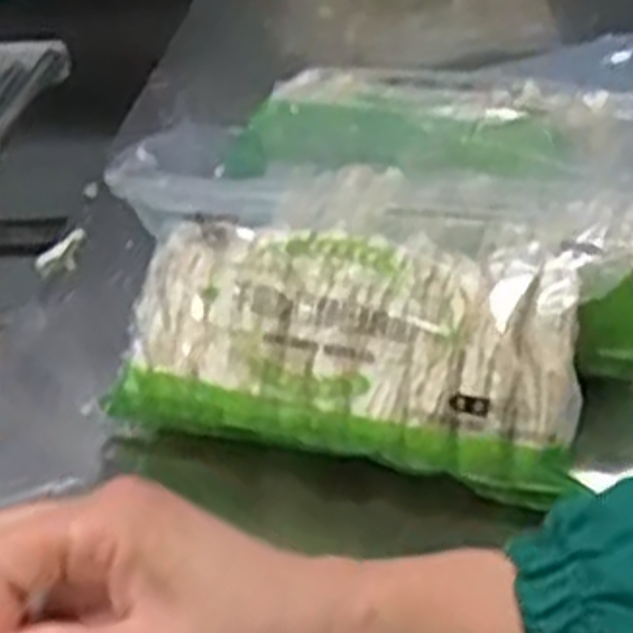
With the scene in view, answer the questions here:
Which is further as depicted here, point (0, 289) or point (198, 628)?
point (0, 289)

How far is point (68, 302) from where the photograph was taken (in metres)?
1.06

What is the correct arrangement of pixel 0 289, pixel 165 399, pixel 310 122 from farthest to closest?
pixel 0 289, pixel 310 122, pixel 165 399

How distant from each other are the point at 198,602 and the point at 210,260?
52.6 centimetres

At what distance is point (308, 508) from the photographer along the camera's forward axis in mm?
905

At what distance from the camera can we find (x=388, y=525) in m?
0.87

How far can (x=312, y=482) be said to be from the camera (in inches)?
34.83

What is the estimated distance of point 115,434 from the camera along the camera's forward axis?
924mm

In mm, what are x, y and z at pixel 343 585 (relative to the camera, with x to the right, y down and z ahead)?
(8, 78, 368)

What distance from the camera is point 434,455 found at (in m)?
0.77

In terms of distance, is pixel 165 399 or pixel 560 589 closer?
pixel 560 589

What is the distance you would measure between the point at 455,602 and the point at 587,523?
2.03 inches

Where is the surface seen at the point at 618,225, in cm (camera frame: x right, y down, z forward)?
(20.0, -6.0, 83.5)

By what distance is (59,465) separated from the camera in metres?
0.93

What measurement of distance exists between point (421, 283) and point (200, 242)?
16.6 cm

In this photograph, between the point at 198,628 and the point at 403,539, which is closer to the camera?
the point at 198,628

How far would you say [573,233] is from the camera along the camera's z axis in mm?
883

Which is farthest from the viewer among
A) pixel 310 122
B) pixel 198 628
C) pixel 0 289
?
pixel 0 289

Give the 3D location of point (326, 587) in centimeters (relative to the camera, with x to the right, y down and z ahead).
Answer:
(0.3, 7.8, 36.6)

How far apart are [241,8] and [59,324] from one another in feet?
2.84

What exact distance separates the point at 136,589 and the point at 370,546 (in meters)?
0.55

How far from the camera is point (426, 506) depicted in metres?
0.85

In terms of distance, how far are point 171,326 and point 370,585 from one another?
20.09 inches
